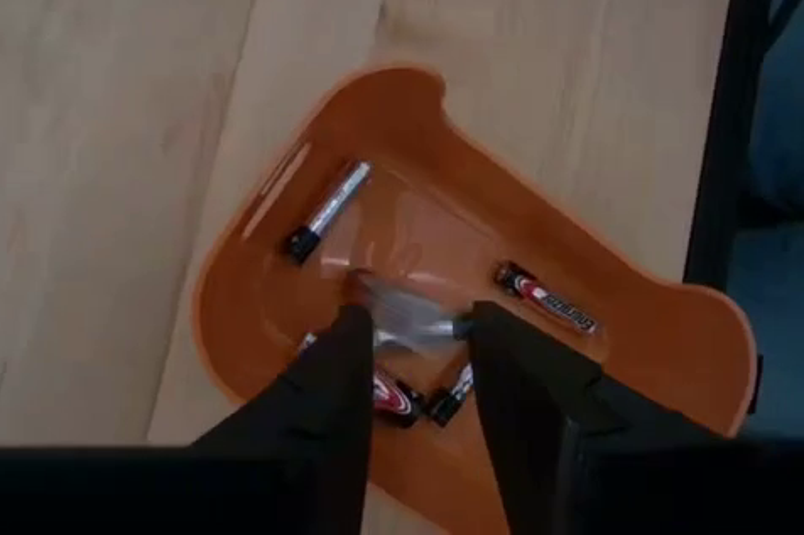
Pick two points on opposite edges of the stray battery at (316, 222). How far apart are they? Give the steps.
True span ≈ 4.3 cm
Endpoints: (290, 255), (367, 163)
Apparent span = √((367 - 290)² + (255 - 163)²) = 120 px
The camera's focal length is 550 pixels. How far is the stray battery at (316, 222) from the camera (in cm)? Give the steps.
Depth = focal length · true span / apparent span = 550 · 4.3 / 120 = 19.7 cm
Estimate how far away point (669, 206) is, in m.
0.229
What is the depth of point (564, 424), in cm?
6.3
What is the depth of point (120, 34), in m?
0.192
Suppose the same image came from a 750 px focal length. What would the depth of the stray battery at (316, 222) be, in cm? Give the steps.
Depth = focal length · true span / apparent span = 750 · 4.3 / 120 = 26.9 cm
